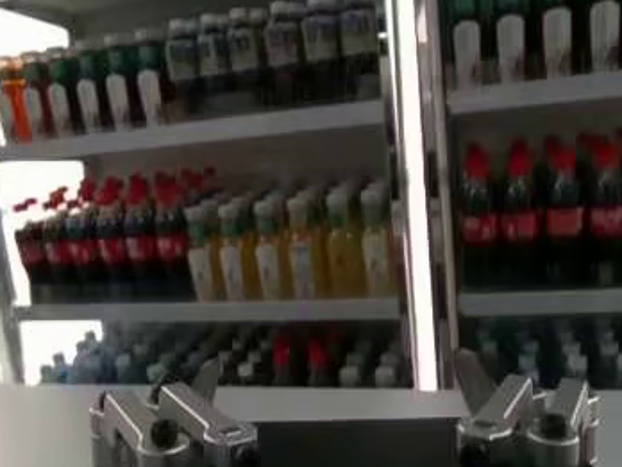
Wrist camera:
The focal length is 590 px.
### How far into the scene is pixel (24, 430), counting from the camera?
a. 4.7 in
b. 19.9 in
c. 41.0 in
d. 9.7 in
b.

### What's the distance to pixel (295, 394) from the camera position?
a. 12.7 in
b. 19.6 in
b.

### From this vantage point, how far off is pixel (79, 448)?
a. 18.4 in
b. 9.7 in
a.

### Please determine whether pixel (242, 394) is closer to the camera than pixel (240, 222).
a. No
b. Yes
b.

